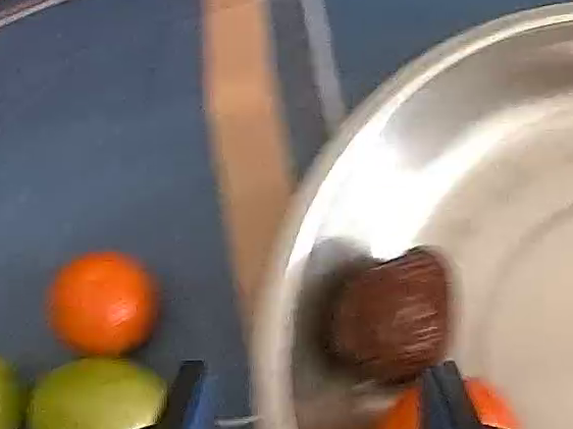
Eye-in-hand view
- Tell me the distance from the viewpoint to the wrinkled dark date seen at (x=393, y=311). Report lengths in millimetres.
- About 167 mm from the camera.
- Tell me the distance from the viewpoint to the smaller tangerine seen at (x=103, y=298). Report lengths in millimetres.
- About 190 mm from the camera.
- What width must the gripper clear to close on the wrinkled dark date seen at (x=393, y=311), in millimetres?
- I'd estimate 33 mm.
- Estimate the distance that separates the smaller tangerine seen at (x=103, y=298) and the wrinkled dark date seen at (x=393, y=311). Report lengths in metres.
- I'd say 0.091 m.
